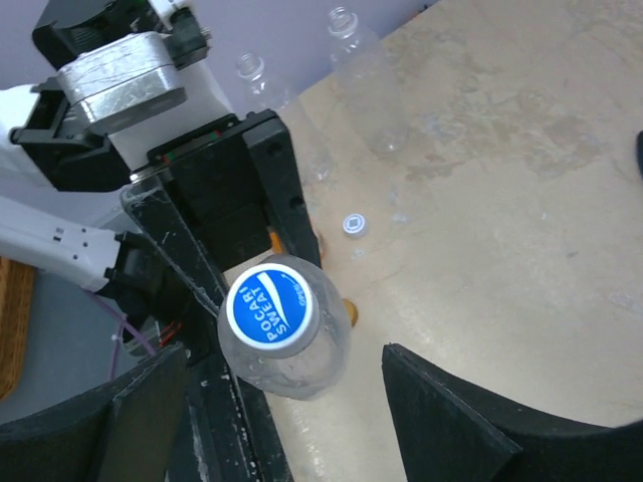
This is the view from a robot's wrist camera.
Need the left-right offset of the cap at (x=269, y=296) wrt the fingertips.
5 millimeters to the left

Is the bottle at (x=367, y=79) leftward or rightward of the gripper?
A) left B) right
B

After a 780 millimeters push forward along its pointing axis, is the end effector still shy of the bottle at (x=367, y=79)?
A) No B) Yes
A

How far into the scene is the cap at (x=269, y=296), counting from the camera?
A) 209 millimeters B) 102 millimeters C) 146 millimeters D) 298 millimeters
C

